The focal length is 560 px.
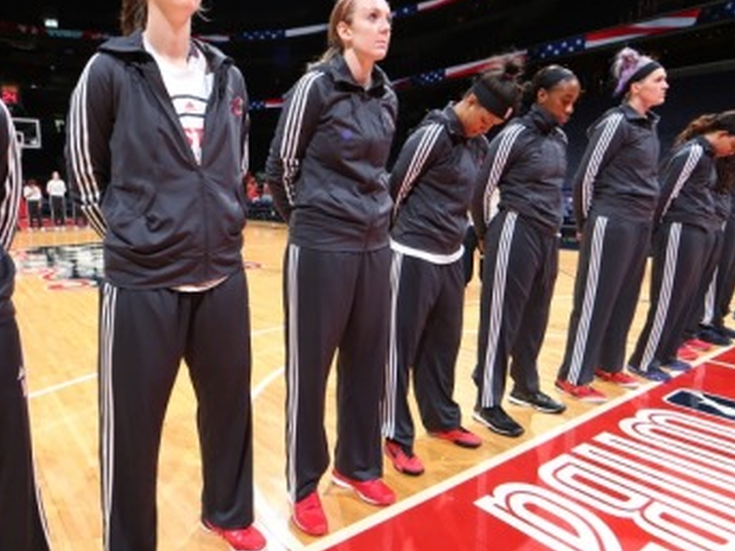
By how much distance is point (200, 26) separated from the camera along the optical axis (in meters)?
24.8

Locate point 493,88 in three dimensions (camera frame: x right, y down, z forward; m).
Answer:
(0.53, -0.81, 2.56)

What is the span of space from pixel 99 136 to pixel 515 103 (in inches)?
71.1

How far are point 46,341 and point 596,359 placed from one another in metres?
4.34

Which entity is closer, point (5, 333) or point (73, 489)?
point (5, 333)

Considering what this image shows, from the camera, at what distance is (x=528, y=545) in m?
2.17

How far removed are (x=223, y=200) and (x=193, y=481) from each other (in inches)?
59.1

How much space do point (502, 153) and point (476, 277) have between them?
573cm

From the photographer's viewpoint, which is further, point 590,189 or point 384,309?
point 590,189

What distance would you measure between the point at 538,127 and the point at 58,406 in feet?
10.8

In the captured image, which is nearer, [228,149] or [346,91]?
[228,149]

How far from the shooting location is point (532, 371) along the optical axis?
365cm

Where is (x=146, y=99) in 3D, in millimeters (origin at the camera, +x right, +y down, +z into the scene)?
(-658, -519, 1605)

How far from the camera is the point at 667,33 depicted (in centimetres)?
1520

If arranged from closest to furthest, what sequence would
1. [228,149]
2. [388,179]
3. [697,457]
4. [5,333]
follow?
[5,333] < [228,149] < [388,179] < [697,457]

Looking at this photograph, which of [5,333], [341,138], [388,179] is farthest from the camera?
[388,179]

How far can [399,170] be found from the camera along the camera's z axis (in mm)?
2722

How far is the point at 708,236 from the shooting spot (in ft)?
14.3

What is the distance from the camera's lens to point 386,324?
7.62 feet

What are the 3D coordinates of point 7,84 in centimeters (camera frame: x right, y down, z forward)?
(-1526, -807, 2218)

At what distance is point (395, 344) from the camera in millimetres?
2738

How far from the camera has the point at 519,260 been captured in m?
3.29

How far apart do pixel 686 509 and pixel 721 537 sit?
0.59ft
